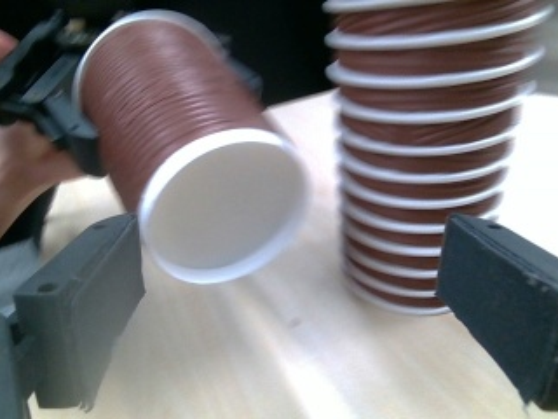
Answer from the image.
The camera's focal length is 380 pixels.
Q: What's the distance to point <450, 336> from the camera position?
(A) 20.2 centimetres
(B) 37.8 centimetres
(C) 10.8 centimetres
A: A
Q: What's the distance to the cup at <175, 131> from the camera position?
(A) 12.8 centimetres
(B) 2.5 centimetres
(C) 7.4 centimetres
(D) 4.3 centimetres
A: A
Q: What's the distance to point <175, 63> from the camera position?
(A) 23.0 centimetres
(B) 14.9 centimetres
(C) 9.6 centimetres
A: B
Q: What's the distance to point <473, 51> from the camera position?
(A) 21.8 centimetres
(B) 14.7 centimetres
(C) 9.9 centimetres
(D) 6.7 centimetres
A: B
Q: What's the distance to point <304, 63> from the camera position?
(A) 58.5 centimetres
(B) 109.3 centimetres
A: B
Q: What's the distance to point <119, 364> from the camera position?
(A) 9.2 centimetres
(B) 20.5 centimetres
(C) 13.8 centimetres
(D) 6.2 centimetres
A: B
